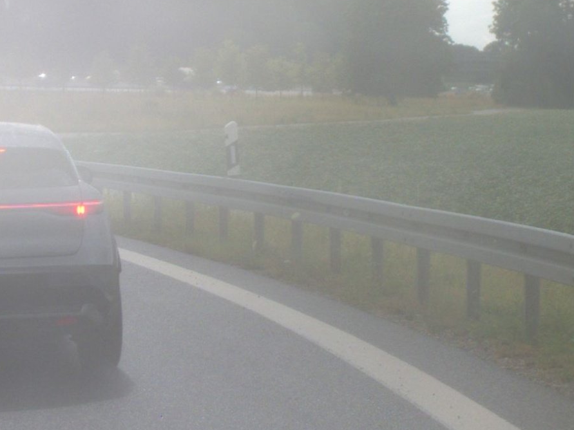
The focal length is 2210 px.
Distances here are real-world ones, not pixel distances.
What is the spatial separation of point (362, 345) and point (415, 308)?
2572 mm

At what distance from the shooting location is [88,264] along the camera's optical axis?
1191 cm

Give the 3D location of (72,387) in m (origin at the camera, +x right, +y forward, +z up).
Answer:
(-1.16, 11.87, -0.93)

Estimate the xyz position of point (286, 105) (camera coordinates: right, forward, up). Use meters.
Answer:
(0.00, 22.74, 1.12)

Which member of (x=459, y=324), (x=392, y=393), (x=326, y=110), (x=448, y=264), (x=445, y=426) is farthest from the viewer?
(x=326, y=110)

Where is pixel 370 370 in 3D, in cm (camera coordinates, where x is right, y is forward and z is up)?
(48, 1288, -90)

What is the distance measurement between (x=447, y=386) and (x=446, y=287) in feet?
16.0

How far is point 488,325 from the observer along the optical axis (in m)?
15.1

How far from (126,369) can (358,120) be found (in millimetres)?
11136

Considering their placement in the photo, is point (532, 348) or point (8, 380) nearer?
point (8, 380)

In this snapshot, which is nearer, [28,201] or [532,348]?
[28,201]

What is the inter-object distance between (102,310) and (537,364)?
2.95 meters

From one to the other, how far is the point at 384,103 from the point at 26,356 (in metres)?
11.2

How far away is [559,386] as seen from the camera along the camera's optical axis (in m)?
12.3

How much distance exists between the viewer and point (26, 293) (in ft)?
38.8

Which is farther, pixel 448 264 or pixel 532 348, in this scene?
pixel 448 264

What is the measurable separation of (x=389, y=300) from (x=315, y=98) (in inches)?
232

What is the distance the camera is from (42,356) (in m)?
11.9

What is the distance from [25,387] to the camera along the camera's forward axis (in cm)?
1183

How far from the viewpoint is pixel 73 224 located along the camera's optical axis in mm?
11897

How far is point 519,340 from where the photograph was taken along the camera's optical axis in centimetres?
1410

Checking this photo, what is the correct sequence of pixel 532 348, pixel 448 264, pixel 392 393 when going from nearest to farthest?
pixel 392 393, pixel 532 348, pixel 448 264

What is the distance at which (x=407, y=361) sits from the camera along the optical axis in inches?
525
